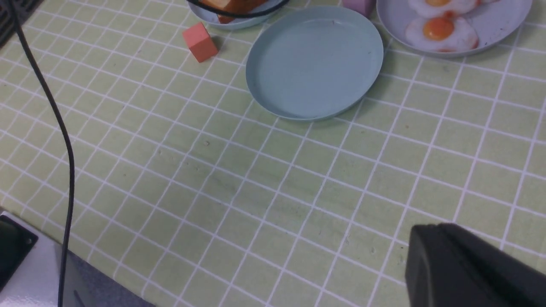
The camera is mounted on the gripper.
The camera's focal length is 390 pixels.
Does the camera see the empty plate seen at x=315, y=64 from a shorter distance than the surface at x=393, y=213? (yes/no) no
